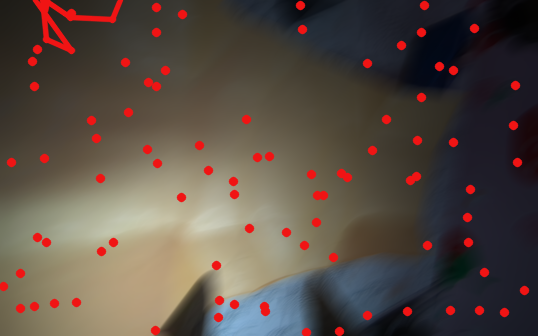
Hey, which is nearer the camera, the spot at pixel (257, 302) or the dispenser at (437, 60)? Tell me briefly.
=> The spot at pixel (257, 302) is nearer the lens.
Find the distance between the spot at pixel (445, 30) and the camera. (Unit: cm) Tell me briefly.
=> Its depth is about 33.0 centimetres.
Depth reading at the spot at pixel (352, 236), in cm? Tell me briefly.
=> The camera is 32.3 centimetres from the spot at pixel (352, 236).
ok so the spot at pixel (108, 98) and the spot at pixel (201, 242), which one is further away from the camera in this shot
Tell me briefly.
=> I think the spot at pixel (201, 242).
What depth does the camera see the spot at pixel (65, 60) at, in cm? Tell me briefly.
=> Depth: 13.7 centimetres.
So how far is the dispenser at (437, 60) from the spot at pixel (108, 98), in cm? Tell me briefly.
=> Roughly 47.4 centimetres in a straight line.
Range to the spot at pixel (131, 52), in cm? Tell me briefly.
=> Its depth is about 15.5 centimetres.
